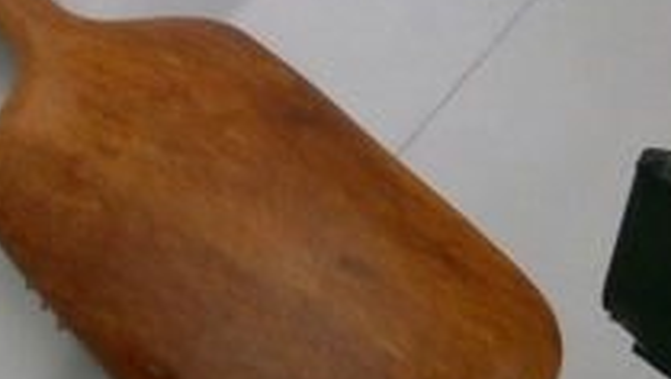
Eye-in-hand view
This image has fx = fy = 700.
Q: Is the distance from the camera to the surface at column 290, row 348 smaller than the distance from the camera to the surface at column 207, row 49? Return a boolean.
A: True
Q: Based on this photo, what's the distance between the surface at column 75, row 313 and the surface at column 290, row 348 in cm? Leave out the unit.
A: 4.4
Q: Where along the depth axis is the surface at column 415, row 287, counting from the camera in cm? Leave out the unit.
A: 14.4
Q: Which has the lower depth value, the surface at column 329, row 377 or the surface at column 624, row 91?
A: surface at column 329, row 377
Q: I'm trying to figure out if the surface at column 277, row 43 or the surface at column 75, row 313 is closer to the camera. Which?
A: surface at column 75, row 313
